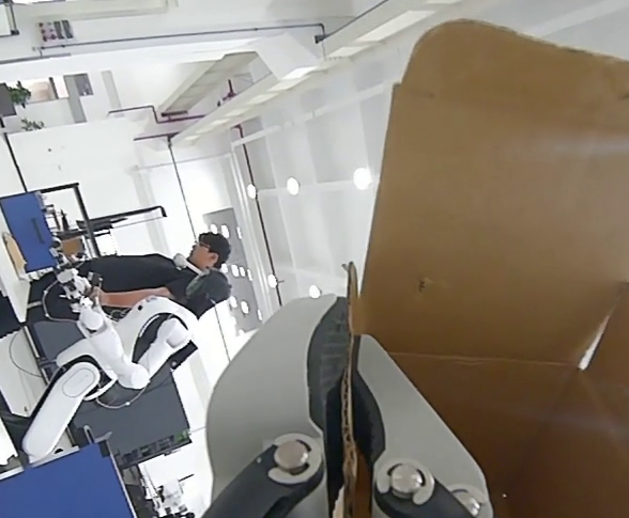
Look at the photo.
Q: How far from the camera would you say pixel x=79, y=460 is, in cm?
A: 95.4 cm
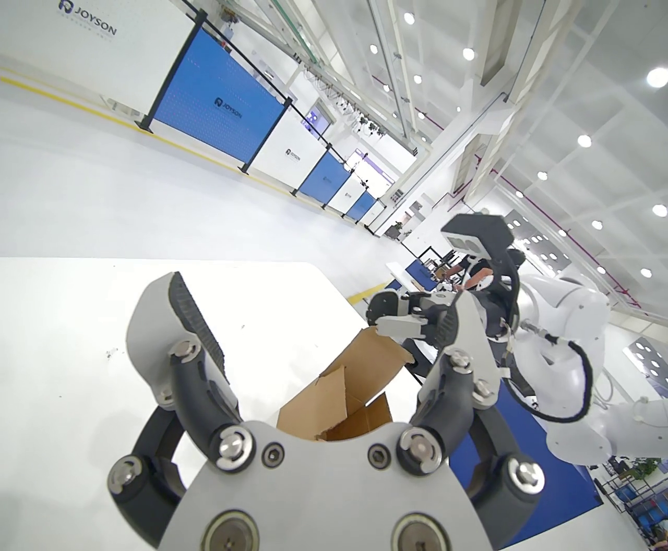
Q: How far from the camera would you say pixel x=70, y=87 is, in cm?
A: 178.9 cm
